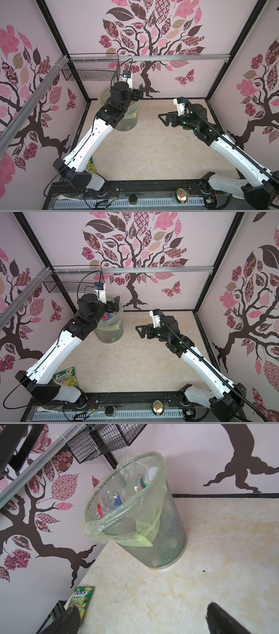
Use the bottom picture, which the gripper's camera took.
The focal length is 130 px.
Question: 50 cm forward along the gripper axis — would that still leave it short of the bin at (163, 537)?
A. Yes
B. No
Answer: B. No

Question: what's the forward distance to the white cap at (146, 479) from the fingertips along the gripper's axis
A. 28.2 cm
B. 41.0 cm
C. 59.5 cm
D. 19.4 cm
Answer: A. 28.2 cm

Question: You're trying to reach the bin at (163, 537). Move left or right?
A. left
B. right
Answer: B. right

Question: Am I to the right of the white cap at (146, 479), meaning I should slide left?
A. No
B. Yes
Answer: A. No

